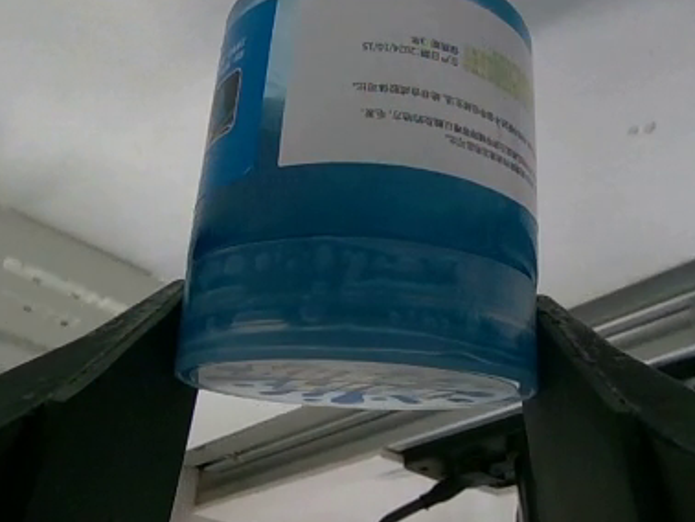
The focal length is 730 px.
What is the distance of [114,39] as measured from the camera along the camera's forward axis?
0.652 feet

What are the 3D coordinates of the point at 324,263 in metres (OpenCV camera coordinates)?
(-0.003, 0.000, 0.105)

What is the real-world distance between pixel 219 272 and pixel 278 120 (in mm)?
26

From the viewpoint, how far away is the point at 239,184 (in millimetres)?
118

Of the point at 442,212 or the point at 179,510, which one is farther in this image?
the point at 179,510

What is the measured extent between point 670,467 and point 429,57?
0.243ft

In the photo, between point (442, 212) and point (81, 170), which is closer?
point (442, 212)

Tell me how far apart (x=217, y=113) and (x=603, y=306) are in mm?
235

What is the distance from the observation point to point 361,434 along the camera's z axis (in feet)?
1.512

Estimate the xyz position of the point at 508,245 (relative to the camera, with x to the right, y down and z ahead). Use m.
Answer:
(0.026, -0.003, 0.116)

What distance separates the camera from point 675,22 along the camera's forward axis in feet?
0.612

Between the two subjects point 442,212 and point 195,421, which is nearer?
point 442,212

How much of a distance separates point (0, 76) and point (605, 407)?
19.6cm

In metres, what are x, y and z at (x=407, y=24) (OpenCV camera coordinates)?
(0.010, -0.039, 0.118)

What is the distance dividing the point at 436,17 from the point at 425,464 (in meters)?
0.387

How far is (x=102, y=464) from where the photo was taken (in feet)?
0.324

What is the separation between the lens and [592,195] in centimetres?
24.9

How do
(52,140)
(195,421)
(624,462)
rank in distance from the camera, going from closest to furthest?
(624,462), (52,140), (195,421)

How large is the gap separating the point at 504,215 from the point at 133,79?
0.137 m

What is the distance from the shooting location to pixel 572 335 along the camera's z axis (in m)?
0.113

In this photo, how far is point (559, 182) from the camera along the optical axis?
0.244m

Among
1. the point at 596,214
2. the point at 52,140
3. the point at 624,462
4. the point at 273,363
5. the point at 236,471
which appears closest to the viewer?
the point at 624,462

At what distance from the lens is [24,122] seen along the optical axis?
22.7 cm
